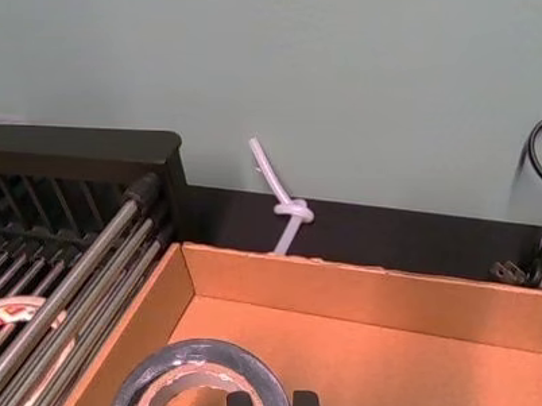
camera-to-spot at pixel column 30, row 171 distance: 0.313 metres
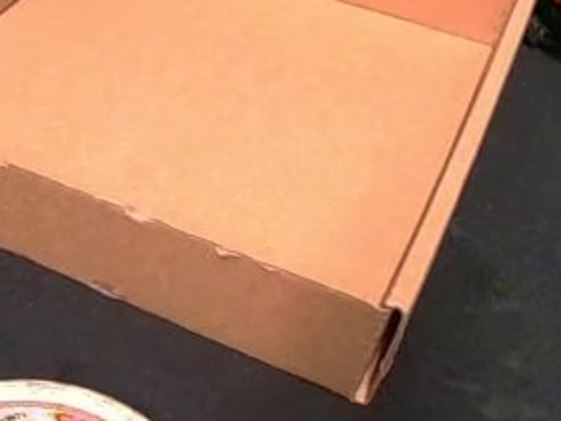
camera-to-spot at pixel column 415, row 319 distance: 0.234 metres
